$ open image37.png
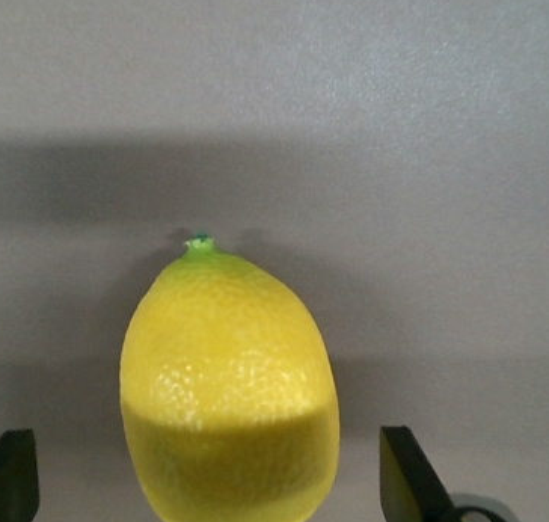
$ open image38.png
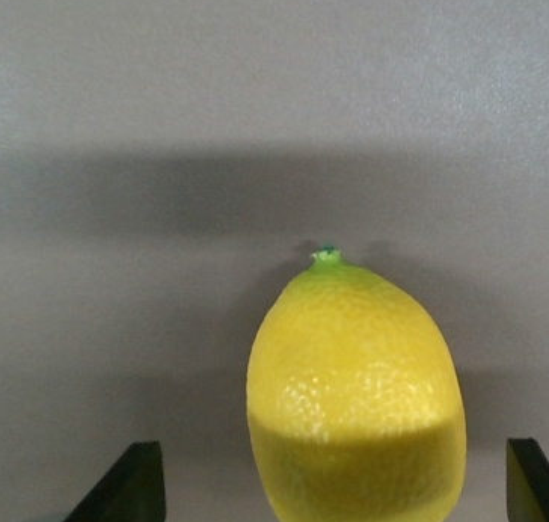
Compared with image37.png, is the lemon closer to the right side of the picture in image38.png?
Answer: Yes.
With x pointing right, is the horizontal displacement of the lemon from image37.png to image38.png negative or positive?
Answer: Positive.
